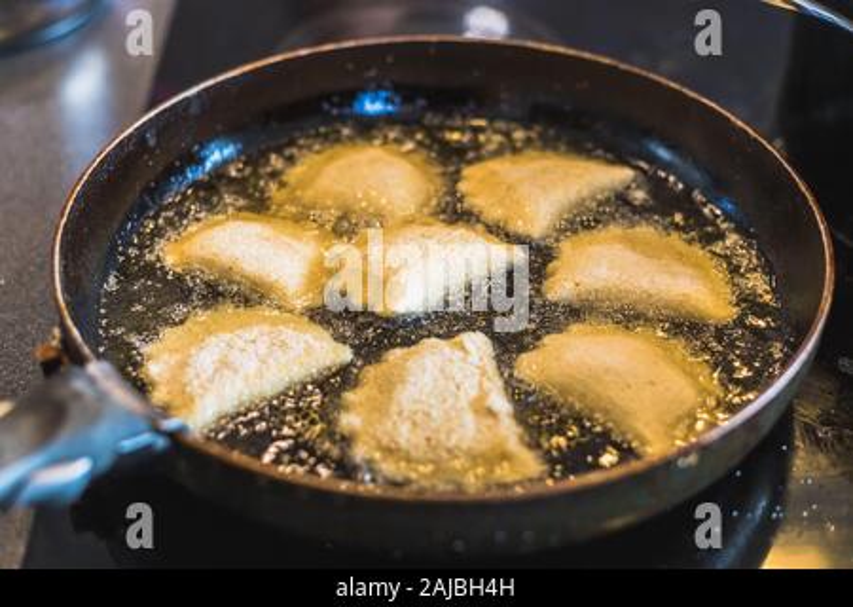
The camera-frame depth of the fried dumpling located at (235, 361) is 607 mm.
